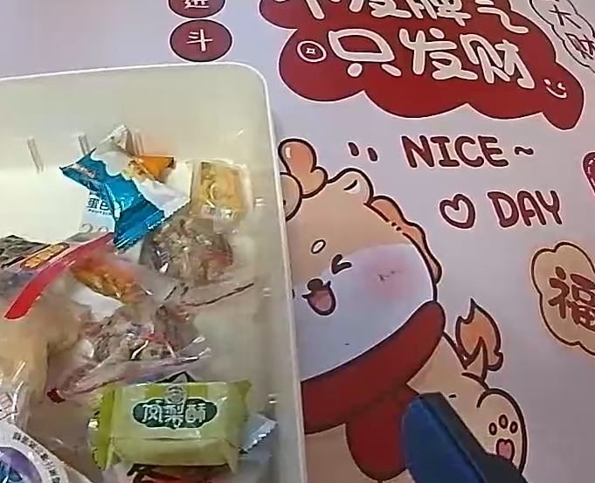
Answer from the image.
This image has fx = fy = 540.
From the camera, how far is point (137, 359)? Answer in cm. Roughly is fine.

The camera is 24 centimeters from point (137, 359).

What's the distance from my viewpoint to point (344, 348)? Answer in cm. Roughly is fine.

The depth is 31 centimeters.

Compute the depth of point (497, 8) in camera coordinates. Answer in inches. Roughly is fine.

It's roughly 21 inches from the lens.

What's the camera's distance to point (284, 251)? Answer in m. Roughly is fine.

Around 0.24 meters.

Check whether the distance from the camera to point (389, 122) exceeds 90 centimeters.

no

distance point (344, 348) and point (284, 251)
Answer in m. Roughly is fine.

0.10 meters or so.

